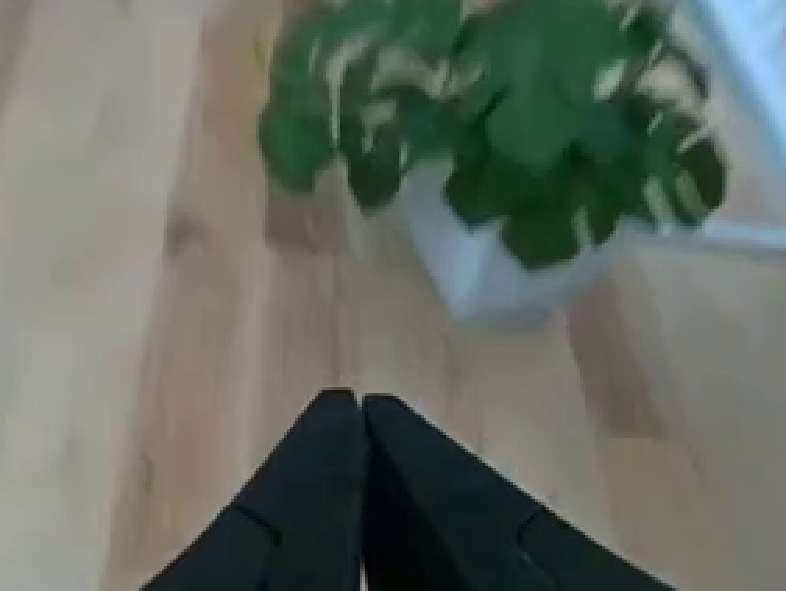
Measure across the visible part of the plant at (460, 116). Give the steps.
Real span ≈ 15.4 cm
Opposite edges: (267, 104), (706, 132)
Apparent span = √((706 − 267)² + (132 − 104)²) = 440 px
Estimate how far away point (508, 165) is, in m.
0.290
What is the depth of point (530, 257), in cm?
30.7
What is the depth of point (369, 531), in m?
0.089
